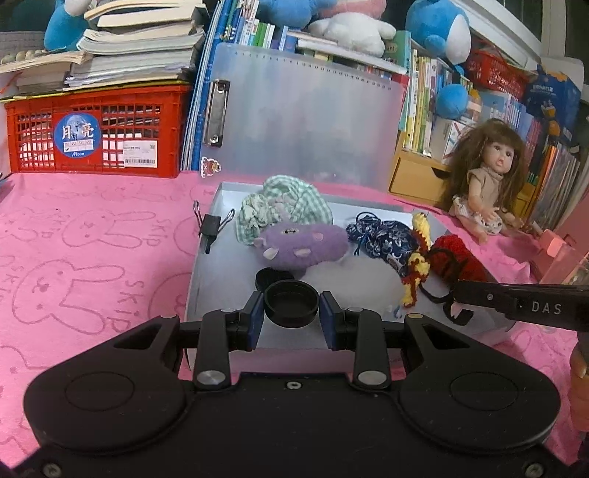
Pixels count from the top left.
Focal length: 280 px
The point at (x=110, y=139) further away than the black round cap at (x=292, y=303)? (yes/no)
yes

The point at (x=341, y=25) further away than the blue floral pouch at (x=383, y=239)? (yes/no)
yes

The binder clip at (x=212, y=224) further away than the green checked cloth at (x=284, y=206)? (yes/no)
no

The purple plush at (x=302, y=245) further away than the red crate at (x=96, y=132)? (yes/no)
no

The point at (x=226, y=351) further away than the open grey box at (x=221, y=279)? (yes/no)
no

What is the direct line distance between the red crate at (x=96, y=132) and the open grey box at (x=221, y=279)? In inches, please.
about 13.4 in

